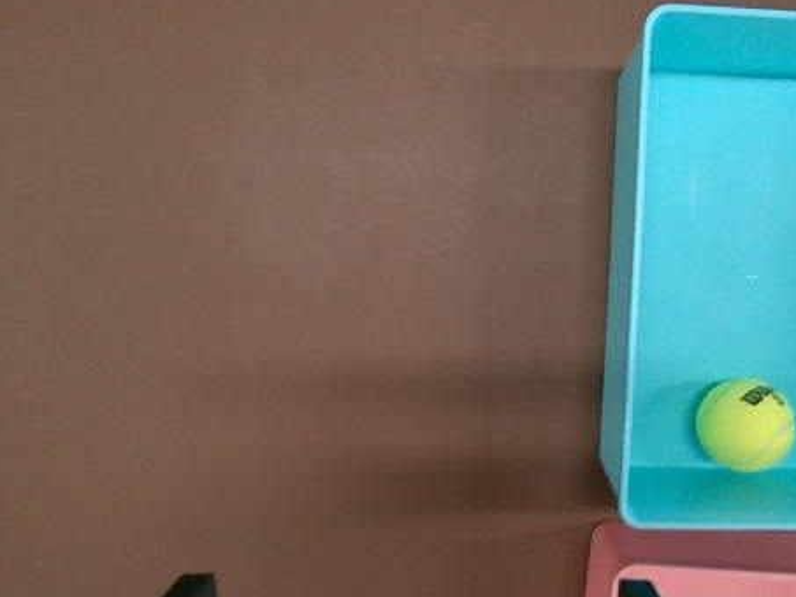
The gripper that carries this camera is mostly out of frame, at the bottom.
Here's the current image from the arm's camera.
From where the picture was taken, the ball is about 482 mm away.
For the fingers to line up with the ball, the hand should shift 212 mm to the right.
